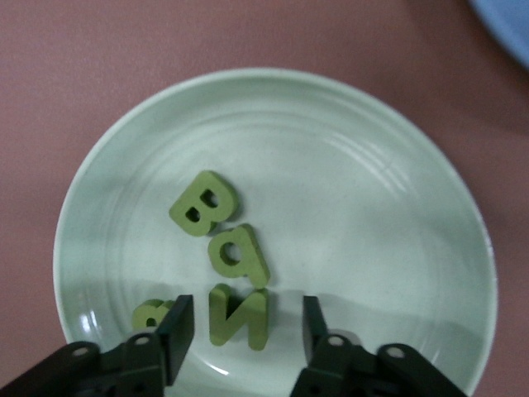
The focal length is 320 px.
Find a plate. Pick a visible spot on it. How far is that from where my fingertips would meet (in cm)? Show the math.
Where the fingertips would meet: pixel (247, 323), depth ≈ 16.4 cm
Plate: pixel (372, 231), depth ≈ 14.9 cm
Ahead = object depth - fingertip depth = 14.9 - 16.4 = -1.5 cm
Right of the fingertips ≈ 5.9 cm
Down from the fingertips ≈ -4.8 cm
Straight-line distance = sqrt(ahead^2 + right^2 + down^2) = sqrt((-1.5)^2 + 5.9^2 + (-4.8)^2) = 7.8 cm
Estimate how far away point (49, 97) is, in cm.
17.1
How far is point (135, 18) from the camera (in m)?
0.157
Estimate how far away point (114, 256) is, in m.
0.169
